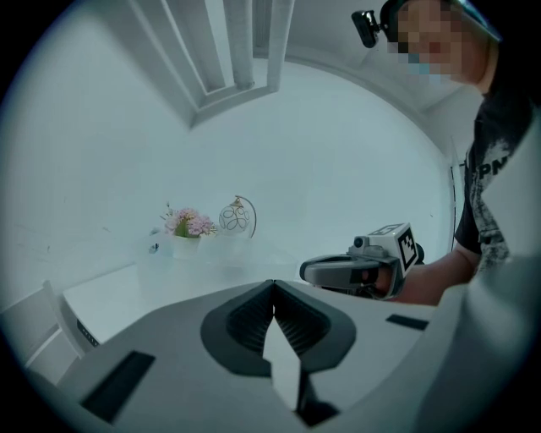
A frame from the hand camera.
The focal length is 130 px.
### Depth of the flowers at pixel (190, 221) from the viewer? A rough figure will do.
I'd estimate 28 centimetres.

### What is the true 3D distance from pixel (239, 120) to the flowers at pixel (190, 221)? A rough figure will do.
I'd say 75 centimetres.

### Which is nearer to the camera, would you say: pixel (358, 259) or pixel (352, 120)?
Going with pixel (358, 259).

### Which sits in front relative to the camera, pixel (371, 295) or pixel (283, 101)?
The closer one is pixel (371, 295).

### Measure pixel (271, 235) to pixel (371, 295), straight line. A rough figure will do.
Approximately 55 centimetres.

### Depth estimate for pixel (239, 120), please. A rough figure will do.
Looks like 68 centimetres.

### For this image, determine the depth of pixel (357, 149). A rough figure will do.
About 73 centimetres from the camera.

